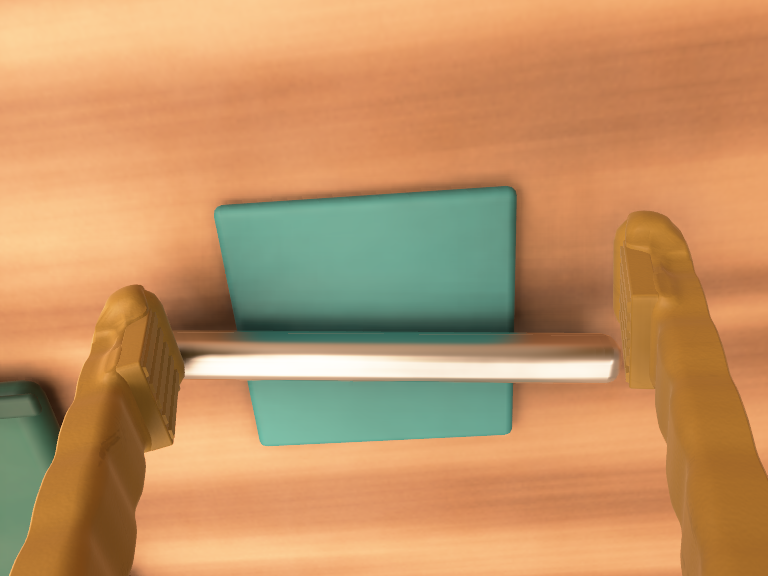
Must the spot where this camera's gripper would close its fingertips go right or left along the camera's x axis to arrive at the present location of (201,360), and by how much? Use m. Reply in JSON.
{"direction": "left", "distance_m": 0.056}

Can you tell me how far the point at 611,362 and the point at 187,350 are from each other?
0.127 meters

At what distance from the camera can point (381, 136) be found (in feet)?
0.577

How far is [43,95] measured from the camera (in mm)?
172

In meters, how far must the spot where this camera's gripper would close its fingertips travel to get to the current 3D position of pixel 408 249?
0.018

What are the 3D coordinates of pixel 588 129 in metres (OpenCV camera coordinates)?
(0.058, -0.045, 0.174)

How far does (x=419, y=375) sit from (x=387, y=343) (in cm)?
1.4

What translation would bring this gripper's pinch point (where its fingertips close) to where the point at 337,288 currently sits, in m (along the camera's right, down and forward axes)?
(-0.015, -0.003, 0.014)

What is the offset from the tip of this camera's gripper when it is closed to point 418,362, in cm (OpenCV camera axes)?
(0.9, 1.9, 0.7)

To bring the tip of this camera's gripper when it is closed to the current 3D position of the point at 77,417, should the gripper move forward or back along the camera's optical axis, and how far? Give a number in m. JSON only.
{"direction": "back", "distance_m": 0.049}

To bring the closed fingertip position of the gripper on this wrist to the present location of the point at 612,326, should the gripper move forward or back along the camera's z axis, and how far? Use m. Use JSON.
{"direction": "forward", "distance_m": 0.024}

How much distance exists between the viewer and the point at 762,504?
83 mm

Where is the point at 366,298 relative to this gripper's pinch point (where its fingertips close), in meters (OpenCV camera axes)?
(-0.006, 0.000, 0.015)

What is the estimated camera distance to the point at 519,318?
7.89 inches

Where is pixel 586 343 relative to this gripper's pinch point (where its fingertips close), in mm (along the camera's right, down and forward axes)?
(60, 14, 7)

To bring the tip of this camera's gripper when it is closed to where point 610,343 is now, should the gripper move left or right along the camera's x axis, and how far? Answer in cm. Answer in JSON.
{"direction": "right", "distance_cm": 6.7}

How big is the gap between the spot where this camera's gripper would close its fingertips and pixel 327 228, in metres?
0.028

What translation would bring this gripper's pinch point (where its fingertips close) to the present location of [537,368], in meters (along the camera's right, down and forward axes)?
(0.045, 0.021, 0.006)

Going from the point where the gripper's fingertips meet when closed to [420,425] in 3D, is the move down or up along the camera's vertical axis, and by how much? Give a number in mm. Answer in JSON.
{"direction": "down", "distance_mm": 45}
